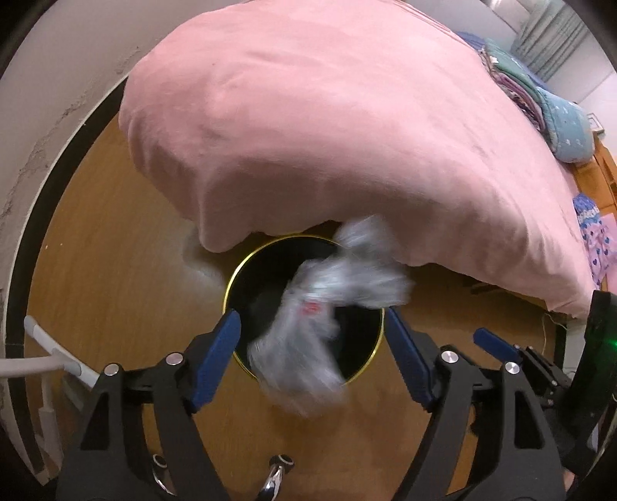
Question: Judge whether the surface at (123, 311) lies more than 10 inches away from the camera.
A: No
B: Yes
Answer: B

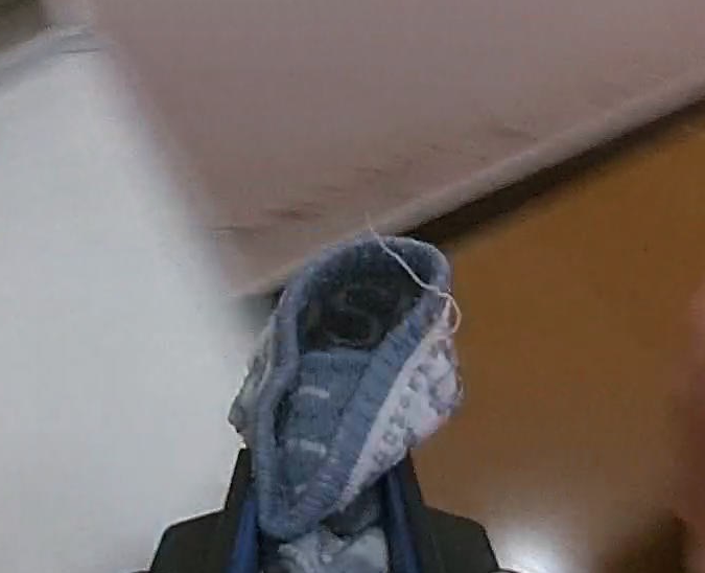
Question: Judge whether the surface at (60, 112) lies more than 10 inches away from the camera.
A: Yes
B: No
Answer: A

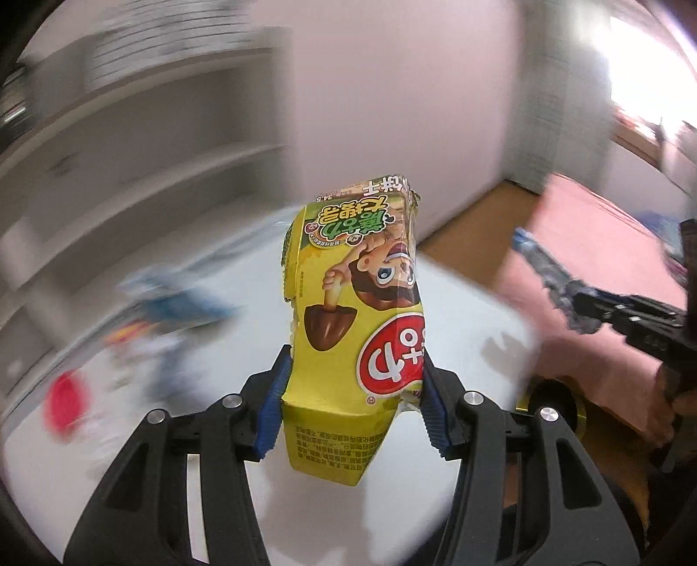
Question: Judge whether the surface at (387, 154) lies more than 20 inches away from the camera.
A: Yes
B: No
Answer: A

